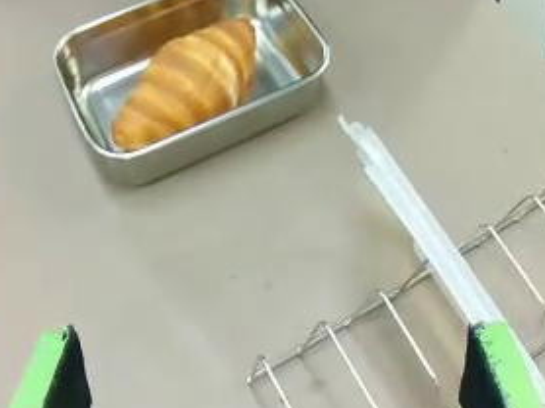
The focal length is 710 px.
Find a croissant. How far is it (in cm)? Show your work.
Position in the image: (197, 77)
Endpoints: (120, 110), (255, 52)
Span in pixels = √((255 - 120)² + (110 - 52)²) = 147 px
Actual span ≈ 10.3 cm
Distance from the camera = focal length × actual span / span in pixels = 710 × 10.3 / 147 = 49.7 cm
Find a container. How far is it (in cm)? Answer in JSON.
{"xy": [104, 55], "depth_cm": 53.5}
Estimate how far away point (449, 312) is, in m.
0.43
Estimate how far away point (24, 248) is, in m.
0.50
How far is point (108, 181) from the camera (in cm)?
52.3
